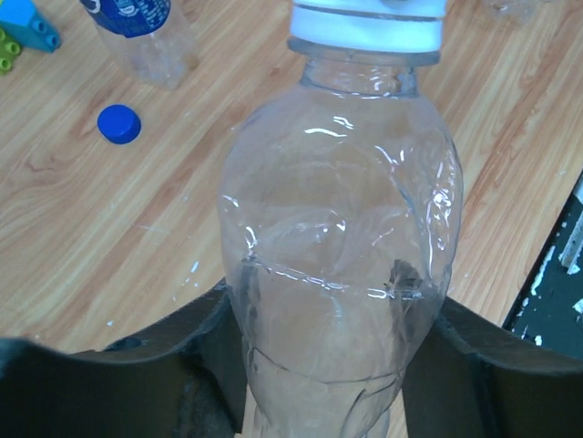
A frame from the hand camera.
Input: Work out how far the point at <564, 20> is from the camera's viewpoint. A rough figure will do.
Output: 34 centimetres.
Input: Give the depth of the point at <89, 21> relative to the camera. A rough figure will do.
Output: 37 centimetres.
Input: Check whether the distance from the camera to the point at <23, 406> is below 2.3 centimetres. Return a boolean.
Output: False
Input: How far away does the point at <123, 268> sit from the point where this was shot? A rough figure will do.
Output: 30 centimetres.
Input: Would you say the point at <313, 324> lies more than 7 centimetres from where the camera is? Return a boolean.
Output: True
